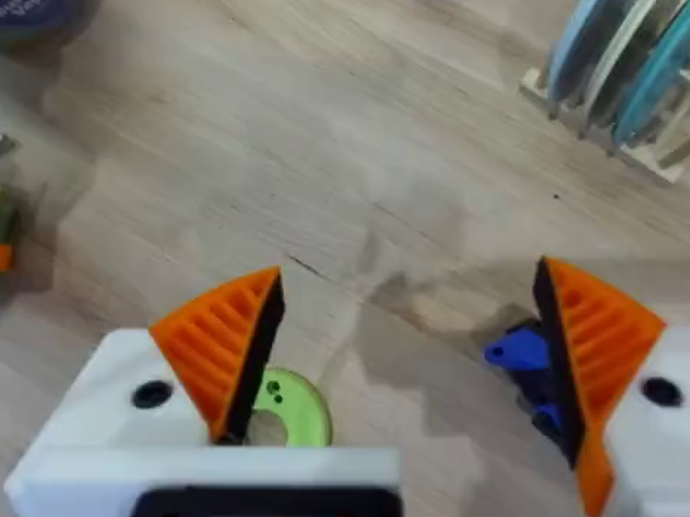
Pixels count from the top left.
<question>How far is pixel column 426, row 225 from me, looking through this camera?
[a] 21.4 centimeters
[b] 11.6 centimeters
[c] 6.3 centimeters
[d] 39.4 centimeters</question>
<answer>d</answer>
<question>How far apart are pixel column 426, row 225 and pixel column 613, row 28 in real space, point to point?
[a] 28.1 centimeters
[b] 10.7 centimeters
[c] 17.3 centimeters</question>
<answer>c</answer>
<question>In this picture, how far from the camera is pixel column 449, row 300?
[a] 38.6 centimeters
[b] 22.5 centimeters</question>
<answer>a</answer>
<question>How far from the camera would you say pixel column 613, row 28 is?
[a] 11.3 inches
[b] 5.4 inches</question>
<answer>a</answer>
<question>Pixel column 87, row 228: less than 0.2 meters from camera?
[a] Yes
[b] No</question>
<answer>b</answer>
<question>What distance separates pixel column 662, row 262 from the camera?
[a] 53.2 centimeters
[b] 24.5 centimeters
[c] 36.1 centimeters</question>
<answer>c</answer>
